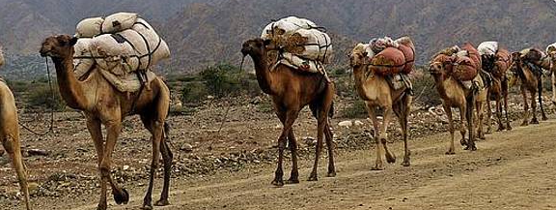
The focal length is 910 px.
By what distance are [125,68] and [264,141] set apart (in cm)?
1086

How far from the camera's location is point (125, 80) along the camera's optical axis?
1293 centimetres

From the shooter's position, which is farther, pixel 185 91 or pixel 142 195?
pixel 185 91

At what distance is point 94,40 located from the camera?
12.9 meters

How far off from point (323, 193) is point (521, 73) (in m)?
16.6

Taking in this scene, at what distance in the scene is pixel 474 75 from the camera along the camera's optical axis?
70.4 ft

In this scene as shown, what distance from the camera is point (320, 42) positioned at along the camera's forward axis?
16628 mm

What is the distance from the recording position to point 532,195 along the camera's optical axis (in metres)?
13.2

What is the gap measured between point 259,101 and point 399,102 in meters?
19.9

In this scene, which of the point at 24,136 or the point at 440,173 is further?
the point at 24,136

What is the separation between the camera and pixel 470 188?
14.3 m

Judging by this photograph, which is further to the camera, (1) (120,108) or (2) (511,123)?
(2) (511,123)

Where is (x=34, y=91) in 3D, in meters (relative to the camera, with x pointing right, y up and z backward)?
(-11.03, 0.61, -40.88)

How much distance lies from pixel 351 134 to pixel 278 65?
9.66 meters

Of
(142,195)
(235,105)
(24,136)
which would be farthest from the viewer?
(235,105)

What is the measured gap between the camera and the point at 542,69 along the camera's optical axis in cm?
3042

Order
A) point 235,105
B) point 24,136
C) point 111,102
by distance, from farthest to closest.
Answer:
1. point 235,105
2. point 24,136
3. point 111,102

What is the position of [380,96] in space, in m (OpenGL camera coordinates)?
(2.06, 0.17, -18.32)

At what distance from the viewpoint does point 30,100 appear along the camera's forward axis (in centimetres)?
3775

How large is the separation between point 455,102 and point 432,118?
9.77 m

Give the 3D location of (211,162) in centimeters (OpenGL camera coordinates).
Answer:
(-142, -122, -1955)

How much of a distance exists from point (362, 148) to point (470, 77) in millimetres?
3203

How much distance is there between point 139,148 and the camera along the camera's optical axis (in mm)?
21860
